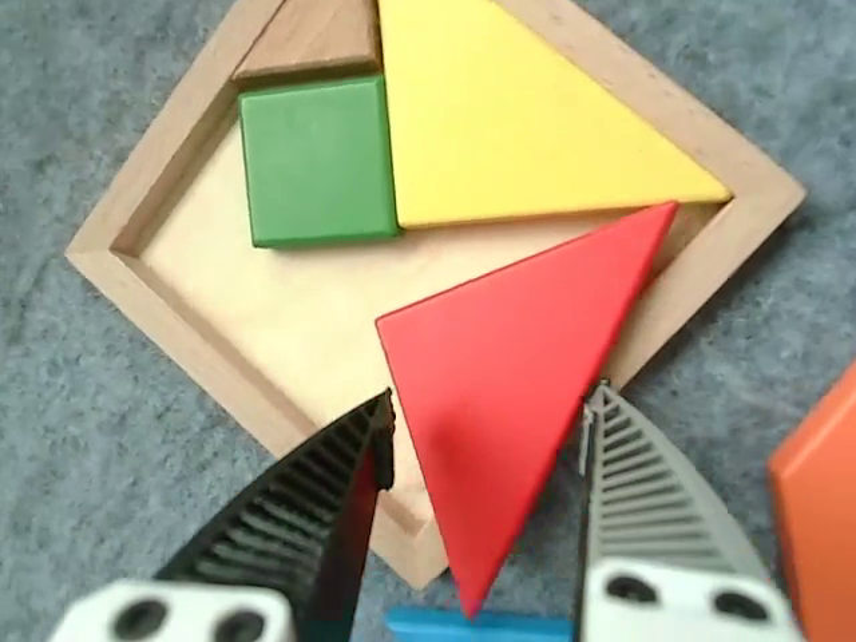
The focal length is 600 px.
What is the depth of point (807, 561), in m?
0.123
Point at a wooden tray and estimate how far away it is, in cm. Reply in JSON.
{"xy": [269, 328], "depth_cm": 15.1}
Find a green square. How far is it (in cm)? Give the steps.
Position in the image: (316, 139)
Edges: (311, 85), (325, 242)
Apparent size = √((325 − 311)² + (242 − 85)²) = 158 px
True size ≈ 3.5 cm
Distance = focal length × true size / apparent size = 600 × 3.5 / 158 = 13.3 cm
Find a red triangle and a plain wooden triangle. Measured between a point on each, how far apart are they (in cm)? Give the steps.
Red triangle: pixel (495, 360), depth ≈ 12.6 cm
Plain wooden triangle: pixel (313, 34), depth ≈ 13.5 cm
Gap across the image ≈ 8.2 cm
Depth gap = 13.5 − 12.6 = 0.9 cm
Straight-line distance = √(gap across the image² + depth gap²) = √(8.2² + 0.9²) = 8.2 cm
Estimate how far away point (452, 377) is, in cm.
12.9
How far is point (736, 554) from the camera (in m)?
0.080
